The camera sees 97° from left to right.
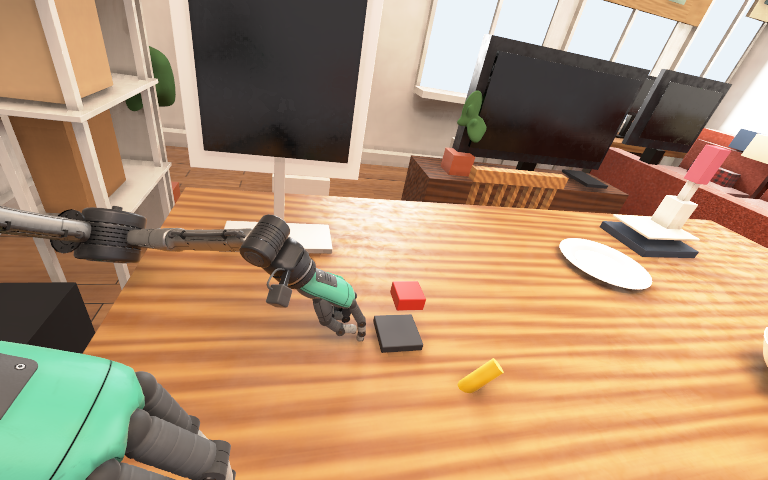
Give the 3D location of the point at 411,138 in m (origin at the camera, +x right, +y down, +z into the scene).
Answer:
(0.302, -1.115, 3.720)

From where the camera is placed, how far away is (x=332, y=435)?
47.8 centimetres

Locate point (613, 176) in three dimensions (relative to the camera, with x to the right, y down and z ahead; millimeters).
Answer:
(2082, -576, 3072)

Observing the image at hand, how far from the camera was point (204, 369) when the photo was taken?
52.8 centimetres

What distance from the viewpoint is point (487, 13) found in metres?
3.171

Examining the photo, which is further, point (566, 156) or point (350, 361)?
point (566, 156)

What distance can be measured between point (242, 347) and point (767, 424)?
970 mm

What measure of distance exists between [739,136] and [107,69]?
14.413 ft

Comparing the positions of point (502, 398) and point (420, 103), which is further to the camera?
point (420, 103)

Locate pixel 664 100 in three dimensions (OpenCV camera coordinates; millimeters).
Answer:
(2102, -1045, 2537)

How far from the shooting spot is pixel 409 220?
1.076 metres

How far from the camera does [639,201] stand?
283.8cm

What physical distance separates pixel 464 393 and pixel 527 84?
2.140 m

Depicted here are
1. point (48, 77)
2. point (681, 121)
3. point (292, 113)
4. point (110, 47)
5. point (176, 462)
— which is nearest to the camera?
point (176, 462)

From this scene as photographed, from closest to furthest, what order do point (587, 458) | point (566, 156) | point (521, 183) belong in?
point (587, 458) → point (521, 183) → point (566, 156)

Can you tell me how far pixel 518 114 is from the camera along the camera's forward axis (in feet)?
7.336

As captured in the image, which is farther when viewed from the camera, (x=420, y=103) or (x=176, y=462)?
(x=420, y=103)

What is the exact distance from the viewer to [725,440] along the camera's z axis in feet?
1.919

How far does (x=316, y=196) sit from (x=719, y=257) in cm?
149.1

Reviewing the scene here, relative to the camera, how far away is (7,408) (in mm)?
120

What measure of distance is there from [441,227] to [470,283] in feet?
0.901

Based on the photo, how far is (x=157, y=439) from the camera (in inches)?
6.04

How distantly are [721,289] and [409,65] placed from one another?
303.3cm
